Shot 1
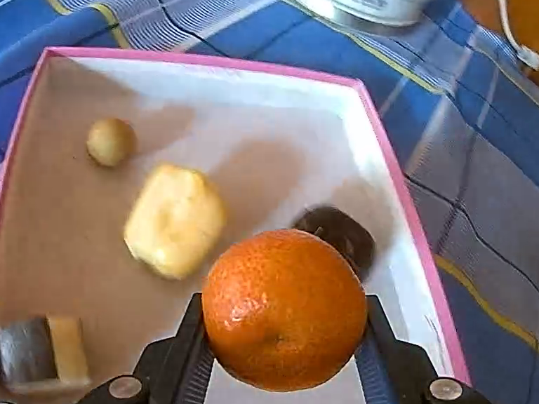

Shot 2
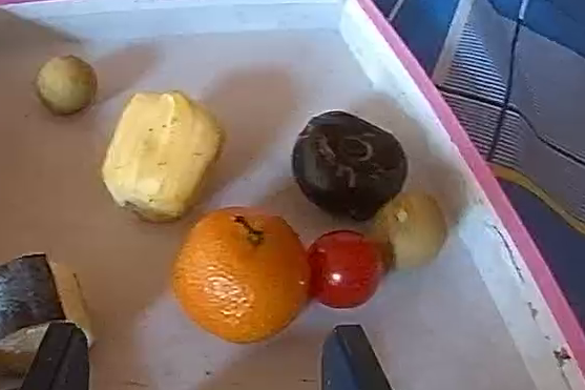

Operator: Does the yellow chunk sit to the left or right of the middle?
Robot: Left.
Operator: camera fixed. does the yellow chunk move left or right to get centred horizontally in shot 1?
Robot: Right.
